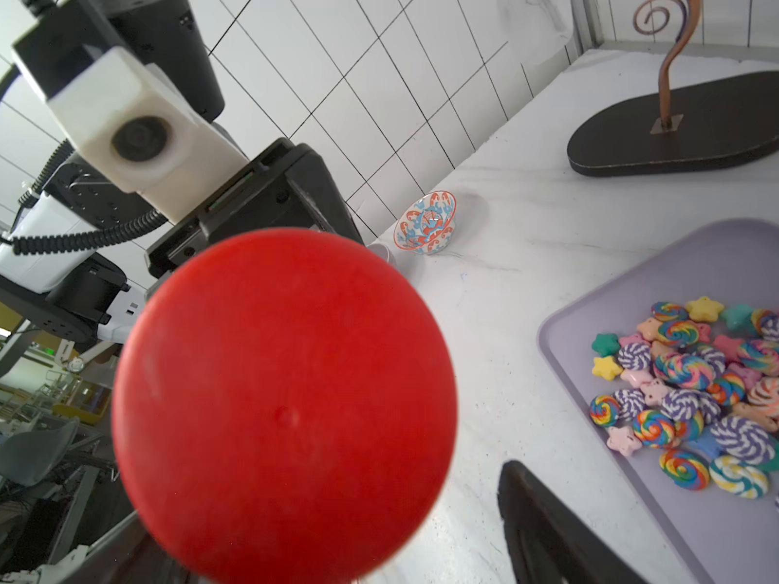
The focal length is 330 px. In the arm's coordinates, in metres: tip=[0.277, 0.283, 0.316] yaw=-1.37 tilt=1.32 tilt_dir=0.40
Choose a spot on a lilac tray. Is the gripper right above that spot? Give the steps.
Lilac tray: pixel (741, 260)
Where the gripper would land: below the picture
Offset right in the picture ≈ 0.231 m
Offset up in the picture ≈ 0.206 m
Picture right, in the arm's axes = (cos(yaw), sin(yaw)) = (cos(-1.37), sin(-1.37)) = (0.199, -0.980)
Picture up, in the arm's axes = (-sin(yaw), cos(yaw)) = (0.980, 0.199)
Move = offset right × picture right + offset up × picture up = 0.231 × (0.199, -0.980) + 0.206 × (0.980, 0.199) = (0.248, -0.185) m
Goal = tip + move = (0.277, 0.283) + (0.248, -0.185) = (0.525, 0.098) m
Length of the move = √(0.248² + (-0.185)²) = 0.309 m
Lined up (within 0.02 m)? 0.309 ≥ 0.02, so no
